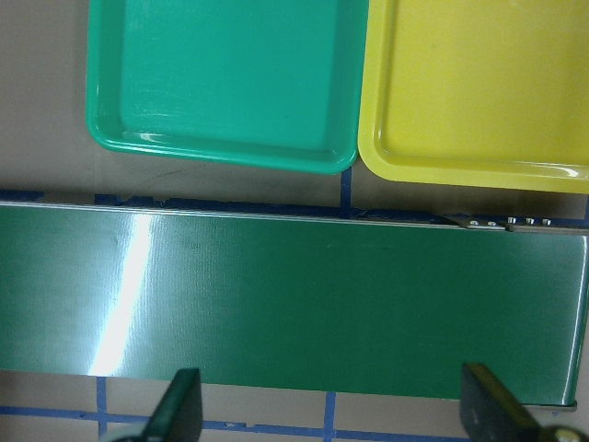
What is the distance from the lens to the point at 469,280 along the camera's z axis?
1.143ft

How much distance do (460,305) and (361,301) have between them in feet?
0.267

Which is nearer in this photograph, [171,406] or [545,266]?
[171,406]

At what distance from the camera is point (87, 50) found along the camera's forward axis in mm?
380

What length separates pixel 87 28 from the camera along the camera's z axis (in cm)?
39.9

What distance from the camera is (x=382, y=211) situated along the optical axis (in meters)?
0.417

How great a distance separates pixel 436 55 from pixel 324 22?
106 mm

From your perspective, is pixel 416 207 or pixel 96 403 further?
pixel 96 403

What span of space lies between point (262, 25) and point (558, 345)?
377 mm

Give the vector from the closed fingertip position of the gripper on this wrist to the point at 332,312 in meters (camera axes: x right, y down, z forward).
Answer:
(0.019, 0.019, 0.197)

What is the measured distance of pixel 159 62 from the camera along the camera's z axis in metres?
0.399

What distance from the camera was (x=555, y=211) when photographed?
1.346 feet

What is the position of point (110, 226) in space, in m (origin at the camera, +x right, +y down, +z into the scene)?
(-0.153, 0.005, 0.353)

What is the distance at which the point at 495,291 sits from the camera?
1.145 feet

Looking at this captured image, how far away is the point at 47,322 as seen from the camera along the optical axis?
368mm

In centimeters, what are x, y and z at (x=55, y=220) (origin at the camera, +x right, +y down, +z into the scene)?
(-19.9, 0.0, 35.4)

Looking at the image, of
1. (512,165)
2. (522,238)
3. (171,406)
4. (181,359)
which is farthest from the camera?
(512,165)

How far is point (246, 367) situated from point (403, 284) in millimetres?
151

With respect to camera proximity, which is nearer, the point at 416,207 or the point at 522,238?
the point at 522,238

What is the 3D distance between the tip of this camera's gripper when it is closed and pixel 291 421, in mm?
334

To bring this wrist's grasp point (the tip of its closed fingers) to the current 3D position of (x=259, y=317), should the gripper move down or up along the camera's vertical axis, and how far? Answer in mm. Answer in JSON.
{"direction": "down", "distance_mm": 23}

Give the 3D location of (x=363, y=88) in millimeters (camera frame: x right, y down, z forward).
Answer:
(59, -115, 374)

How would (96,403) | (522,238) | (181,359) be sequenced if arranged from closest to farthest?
(522,238), (181,359), (96,403)

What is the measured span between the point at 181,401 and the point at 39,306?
30.6 cm

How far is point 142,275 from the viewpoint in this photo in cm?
35.9

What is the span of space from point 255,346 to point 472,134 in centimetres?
27.5

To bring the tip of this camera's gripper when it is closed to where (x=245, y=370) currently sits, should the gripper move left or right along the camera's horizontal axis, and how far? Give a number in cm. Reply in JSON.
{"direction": "left", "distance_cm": 5.6}
